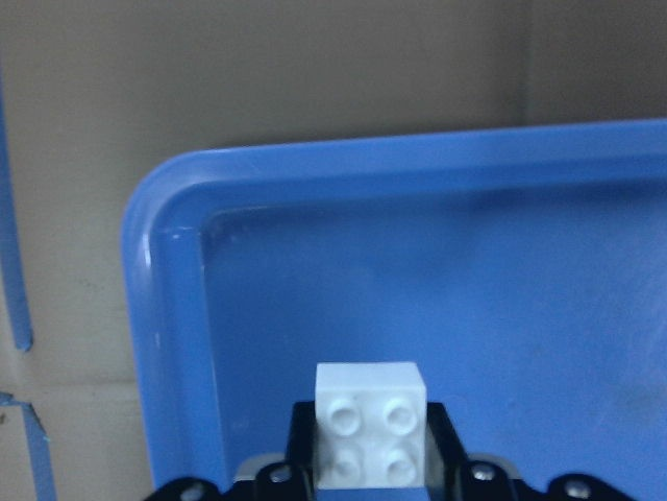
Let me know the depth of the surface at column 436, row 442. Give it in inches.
roughly 5.0 inches

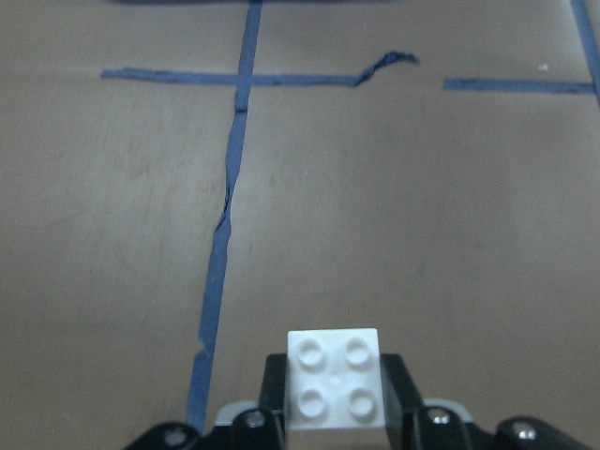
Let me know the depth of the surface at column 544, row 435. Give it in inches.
roughly 4.0 inches

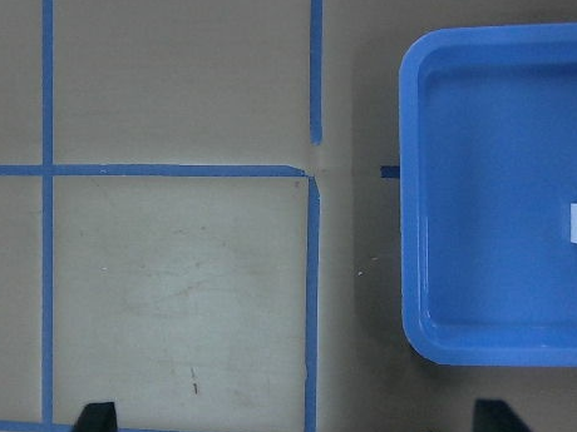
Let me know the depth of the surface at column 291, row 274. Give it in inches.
roughly 20.0 inches

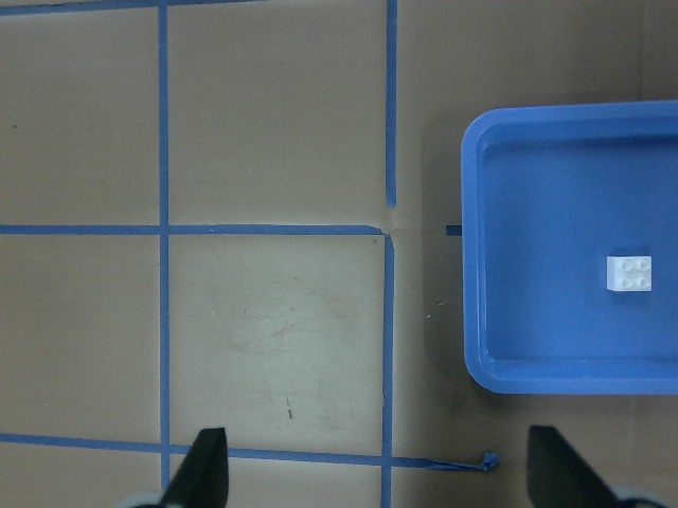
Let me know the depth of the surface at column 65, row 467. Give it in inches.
roughly 21.7 inches

